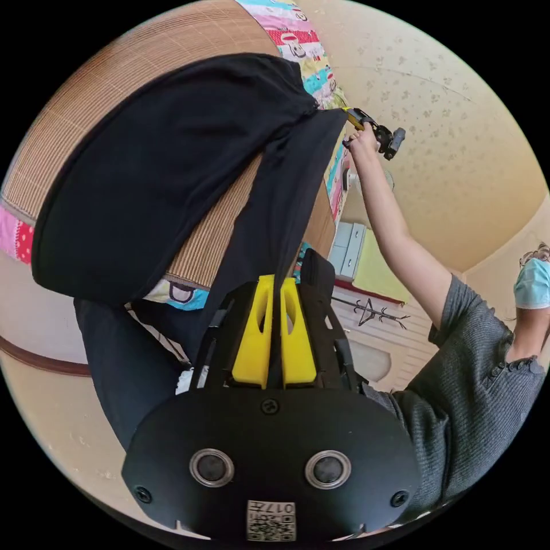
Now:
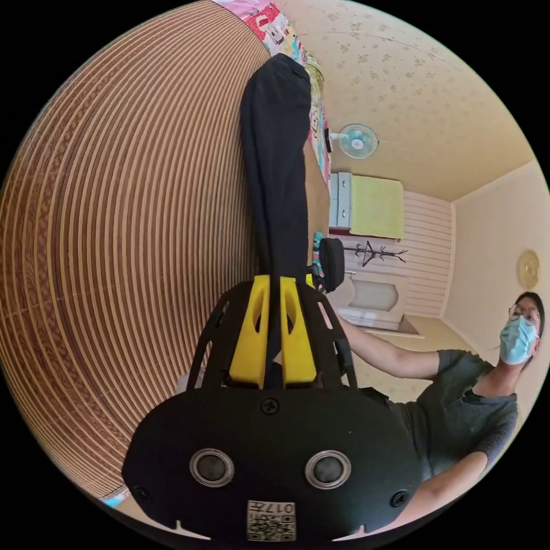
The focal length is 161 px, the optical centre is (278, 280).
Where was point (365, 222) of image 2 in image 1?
[371, 277]
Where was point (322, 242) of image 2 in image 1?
[308, 252]
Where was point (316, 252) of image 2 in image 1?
[299, 264]
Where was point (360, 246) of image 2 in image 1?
[360, 302]
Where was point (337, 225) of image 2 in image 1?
[340, 273]
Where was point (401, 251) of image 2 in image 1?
[404, 316]
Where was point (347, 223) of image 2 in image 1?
[351, 274]
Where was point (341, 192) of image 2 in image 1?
[352, 241]
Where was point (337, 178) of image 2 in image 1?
[351, 228]
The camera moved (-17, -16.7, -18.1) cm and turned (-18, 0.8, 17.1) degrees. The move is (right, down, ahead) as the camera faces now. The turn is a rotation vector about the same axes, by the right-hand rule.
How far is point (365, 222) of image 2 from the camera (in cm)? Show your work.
In image 1: (371, 277)
Lens distortion: too large to triangulate
Depth ~ 202.3 cm
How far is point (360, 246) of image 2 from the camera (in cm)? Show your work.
In image 1: (360, 302)
Lens distortion: too large to triangulate
Depth ~ 230.3 cm
